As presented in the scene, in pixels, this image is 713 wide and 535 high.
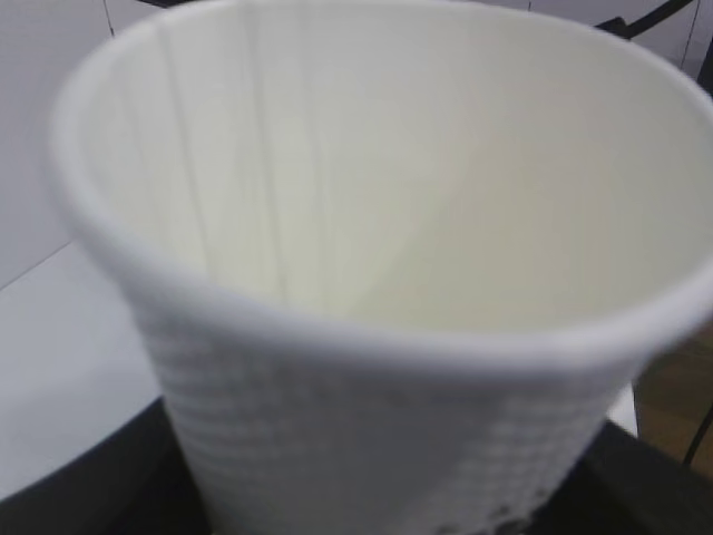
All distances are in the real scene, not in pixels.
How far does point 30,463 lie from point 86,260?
268 mm

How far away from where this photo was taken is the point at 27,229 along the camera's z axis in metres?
0.565

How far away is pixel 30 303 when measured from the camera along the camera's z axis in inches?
21.05

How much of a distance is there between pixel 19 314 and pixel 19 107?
0.194 m

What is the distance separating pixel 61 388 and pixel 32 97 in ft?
0.917

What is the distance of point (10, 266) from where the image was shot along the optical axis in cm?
56.0

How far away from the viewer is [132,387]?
17.30 inches

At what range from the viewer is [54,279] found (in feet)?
1.868

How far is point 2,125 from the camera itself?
0.504 metres

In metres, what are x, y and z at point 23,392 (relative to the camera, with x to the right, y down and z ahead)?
(-0.262, 0.113, 0.436)

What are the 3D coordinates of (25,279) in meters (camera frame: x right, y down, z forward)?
(-0.342, 0.031, 0.570)

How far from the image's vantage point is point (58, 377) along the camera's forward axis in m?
0.450

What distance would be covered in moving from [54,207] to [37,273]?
0.071 metres

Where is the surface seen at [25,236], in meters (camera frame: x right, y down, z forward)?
(-0.338, -0.013, 0.564)

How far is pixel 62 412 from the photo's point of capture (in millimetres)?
418

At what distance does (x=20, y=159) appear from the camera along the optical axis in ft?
1.746
